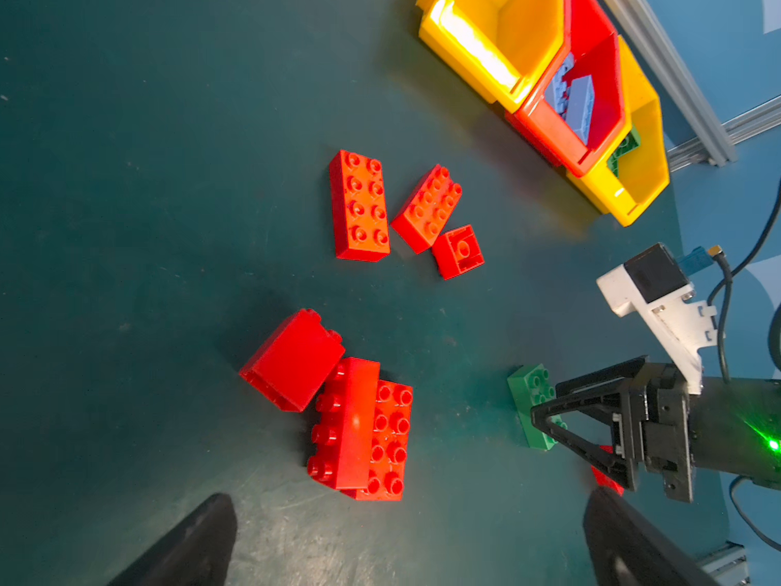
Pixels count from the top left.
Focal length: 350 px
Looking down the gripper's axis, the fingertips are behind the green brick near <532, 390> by 17.1 centimetres.
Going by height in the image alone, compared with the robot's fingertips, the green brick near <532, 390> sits higher.
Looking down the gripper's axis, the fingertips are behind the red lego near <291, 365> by 7.7 centimetres.
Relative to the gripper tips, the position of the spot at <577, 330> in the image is higher.
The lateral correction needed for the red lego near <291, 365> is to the left.
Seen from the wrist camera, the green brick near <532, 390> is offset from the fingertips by 11.1 centimetres to the right.
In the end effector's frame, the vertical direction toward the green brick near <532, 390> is down.
